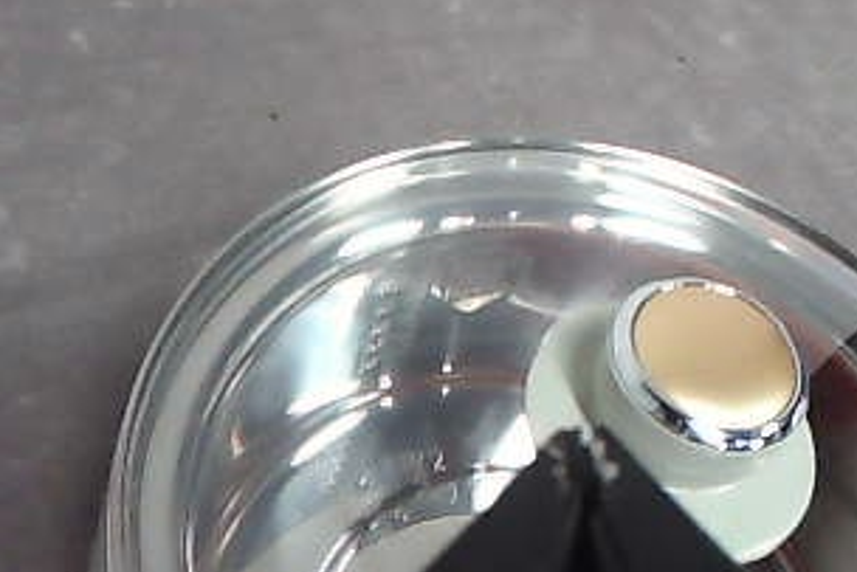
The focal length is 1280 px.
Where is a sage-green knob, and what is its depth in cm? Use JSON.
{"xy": [708, 378], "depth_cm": 27.0}
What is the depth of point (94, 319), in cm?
46.4
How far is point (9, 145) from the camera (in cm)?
50.8
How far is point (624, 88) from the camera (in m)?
0.645
